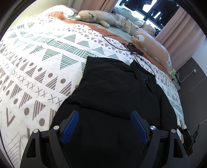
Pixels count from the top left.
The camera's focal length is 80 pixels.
deeper of the spot at pixel (75, 24) and the black shirt seen at (116, 93):
the spot at pixel (75, 24)
further back: the bed seen at (38, 58) or the spot at pixel (116, 139):
the bed seen at (38, 58)
distant one of the spot at pixel (43, 59), the spot at pixel (133, 116):
the spot at pixel (43, 59)
the spot at pixel (169, 121) depth value:
243 millimetres
the spot at pixel (88, 86) range from camera:
195 millimetres
the spot at pixel (99, 147) range from camera:
134 millimetres
Distance (the spot at pixel (116, 139), the bed seen at (38, 58)):
340 millimetres
